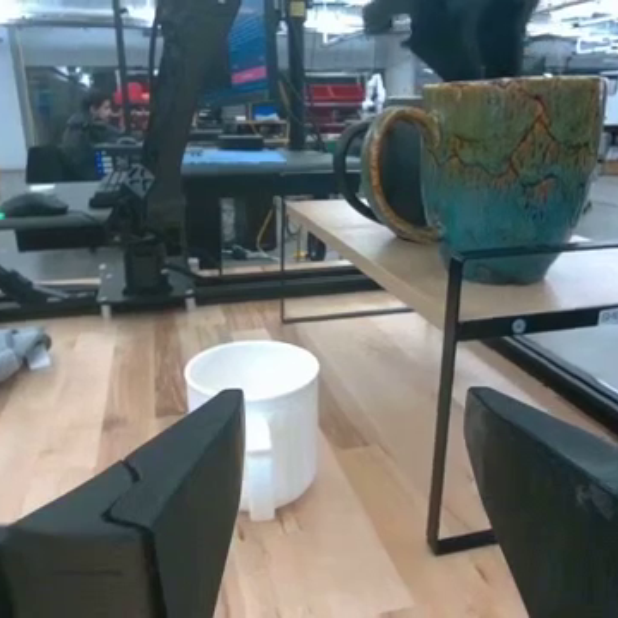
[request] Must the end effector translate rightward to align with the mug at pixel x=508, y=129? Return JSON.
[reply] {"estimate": true}
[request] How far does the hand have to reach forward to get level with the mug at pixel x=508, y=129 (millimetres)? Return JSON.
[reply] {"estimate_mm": 208}
